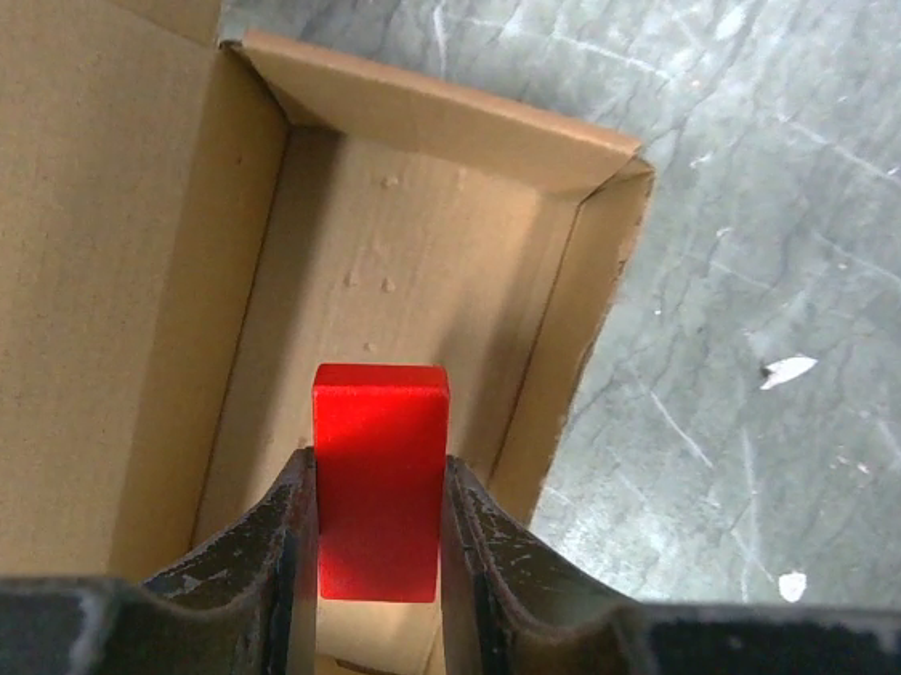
Keeping the red block located at (379, 416) where it is, which way must the larger carton located at (143, 223) be moved to reach it, right or left?
a) right
b) left
a) right
Up or down in the image: which way must the larger carton located at (143, 223) move to reach the red block located at (379, 416)?
a) up
b) down
b) down
